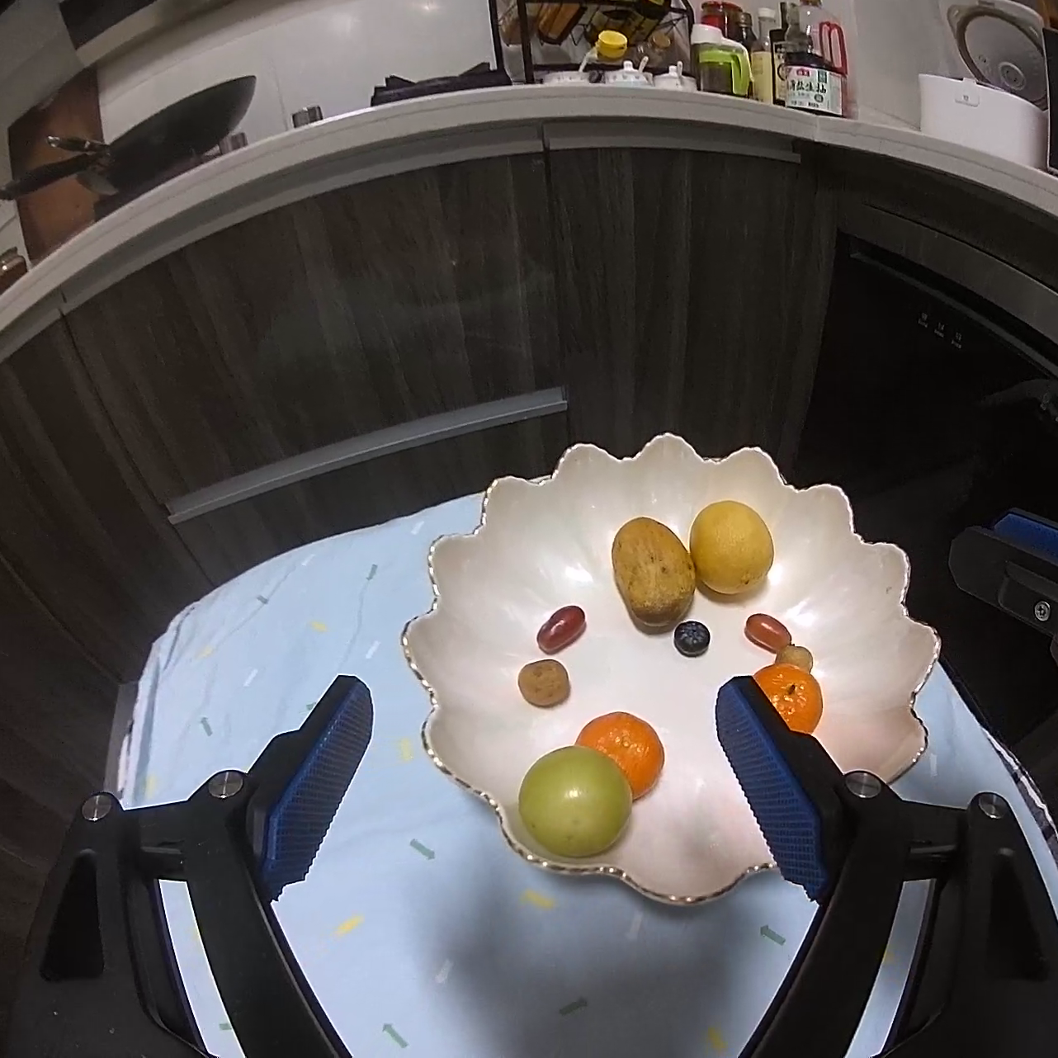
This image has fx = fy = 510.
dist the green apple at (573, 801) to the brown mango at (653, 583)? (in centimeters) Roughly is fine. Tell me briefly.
15 centimeters or so.
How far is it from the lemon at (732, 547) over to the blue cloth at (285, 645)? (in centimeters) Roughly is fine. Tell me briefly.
Around 31 centimeters.
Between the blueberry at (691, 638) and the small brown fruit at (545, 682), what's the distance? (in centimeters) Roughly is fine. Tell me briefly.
Estimated: 9 centimeters.
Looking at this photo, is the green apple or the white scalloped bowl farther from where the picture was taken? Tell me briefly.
The white scalloped bowl lies farther out.
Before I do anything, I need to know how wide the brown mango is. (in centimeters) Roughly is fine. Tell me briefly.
About 5 centimeters, judging by the image.
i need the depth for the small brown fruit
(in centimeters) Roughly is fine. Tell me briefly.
It's roughly 27 centimeters from the lens.
